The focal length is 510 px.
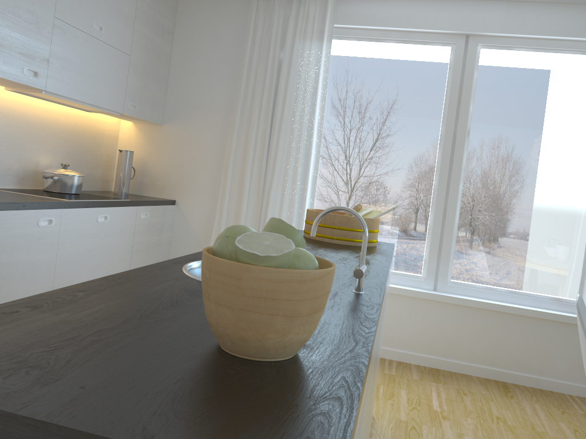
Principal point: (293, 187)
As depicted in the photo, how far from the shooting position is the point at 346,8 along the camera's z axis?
3885mm

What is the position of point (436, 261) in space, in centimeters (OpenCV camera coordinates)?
(108, 56, 381)

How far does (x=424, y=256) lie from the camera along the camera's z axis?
3800mm

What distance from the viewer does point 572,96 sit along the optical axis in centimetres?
362

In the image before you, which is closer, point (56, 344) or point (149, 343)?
point (56, 344)

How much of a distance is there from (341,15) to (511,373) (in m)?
2.90

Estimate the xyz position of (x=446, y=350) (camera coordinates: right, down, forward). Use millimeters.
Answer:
(1113, 1183, 3681)

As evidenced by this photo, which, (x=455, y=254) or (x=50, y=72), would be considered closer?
(x=50, y=72)

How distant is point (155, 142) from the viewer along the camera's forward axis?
13.8 feet

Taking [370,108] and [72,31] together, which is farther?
[370,108]

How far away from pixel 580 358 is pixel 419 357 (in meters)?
1.08

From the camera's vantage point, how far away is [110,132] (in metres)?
4.17

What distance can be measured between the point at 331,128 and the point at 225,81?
945 mm

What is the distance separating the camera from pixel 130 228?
3519 millimetres

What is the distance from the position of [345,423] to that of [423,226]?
339cm

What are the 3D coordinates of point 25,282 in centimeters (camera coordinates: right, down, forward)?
(-137, 48, 258)

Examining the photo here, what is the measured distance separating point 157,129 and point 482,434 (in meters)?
3.18

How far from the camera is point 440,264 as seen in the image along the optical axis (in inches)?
148

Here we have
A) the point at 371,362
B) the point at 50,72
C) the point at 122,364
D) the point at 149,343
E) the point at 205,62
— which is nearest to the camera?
the point at 122,364

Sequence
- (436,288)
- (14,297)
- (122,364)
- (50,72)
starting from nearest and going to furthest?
1. (122,364)
2. (14,297)
3. (50,72)
4. (436,288)

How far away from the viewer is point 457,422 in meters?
2.82

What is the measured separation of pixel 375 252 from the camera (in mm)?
2219

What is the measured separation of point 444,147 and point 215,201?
1832 mm
